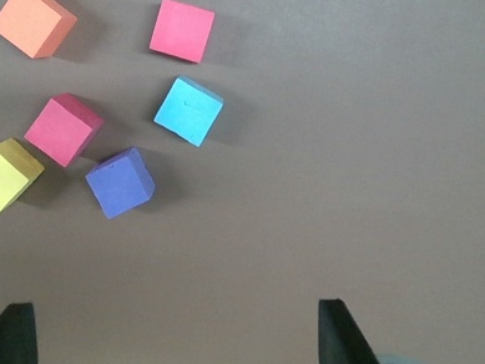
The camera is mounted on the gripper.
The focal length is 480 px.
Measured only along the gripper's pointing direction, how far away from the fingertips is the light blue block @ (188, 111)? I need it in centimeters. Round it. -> About 40 cm.
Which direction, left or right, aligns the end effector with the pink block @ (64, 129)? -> For the pink block @ (64, 129), it's left.
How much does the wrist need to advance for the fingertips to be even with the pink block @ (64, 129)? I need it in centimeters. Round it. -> Something like 41 cm.
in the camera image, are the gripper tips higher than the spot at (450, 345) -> Yes.
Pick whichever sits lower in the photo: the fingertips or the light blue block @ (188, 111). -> In the photo, the fingertips appear lower than the light blue block @ (188, 111).
